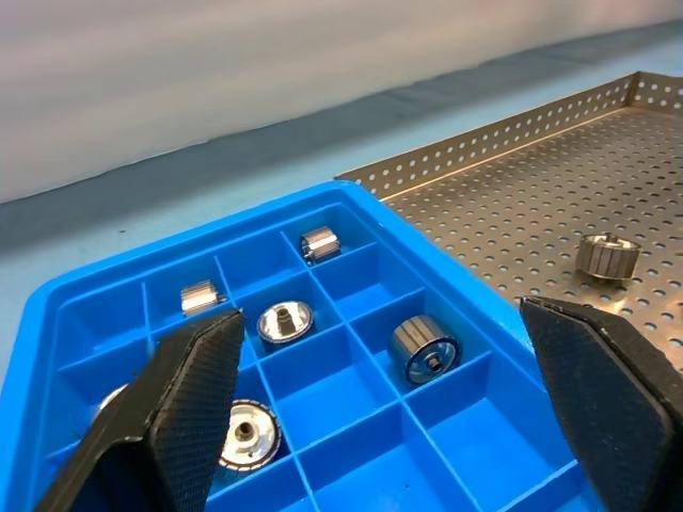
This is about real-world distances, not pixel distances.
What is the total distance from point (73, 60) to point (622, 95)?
2.182ft

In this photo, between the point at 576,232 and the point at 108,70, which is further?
the point at 108,70

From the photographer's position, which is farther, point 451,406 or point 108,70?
point 108,70

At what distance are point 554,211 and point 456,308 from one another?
221 millimetres

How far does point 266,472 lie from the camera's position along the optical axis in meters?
0.173

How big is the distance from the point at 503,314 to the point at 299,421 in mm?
122

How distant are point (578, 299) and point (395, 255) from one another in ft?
0.455

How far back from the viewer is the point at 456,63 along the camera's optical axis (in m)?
0.708

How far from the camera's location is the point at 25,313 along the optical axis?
0.250 meters

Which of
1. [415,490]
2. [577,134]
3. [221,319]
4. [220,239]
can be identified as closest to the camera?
[221,319]

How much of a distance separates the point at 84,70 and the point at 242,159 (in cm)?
20.9

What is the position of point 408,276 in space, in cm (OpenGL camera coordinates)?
(4.2, -1.1, -26.1)

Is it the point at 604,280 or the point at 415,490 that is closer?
the point at 415,490

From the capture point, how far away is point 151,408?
2.51 inches

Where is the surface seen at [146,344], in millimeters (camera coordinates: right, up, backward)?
(-115, -51, -247)

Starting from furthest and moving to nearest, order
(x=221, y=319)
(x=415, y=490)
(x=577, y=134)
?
(x=577, y=134)
(x=415, y=490)
(x=221, y=319)

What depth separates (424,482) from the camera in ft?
0.642

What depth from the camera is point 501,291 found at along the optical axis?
0.996 ft

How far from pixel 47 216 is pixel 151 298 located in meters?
0.312

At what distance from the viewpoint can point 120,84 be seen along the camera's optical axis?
0.525 m

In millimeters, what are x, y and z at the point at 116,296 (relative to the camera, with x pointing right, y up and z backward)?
(-150, -25, -281)

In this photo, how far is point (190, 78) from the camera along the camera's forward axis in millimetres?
556

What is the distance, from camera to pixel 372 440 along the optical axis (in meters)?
0.199
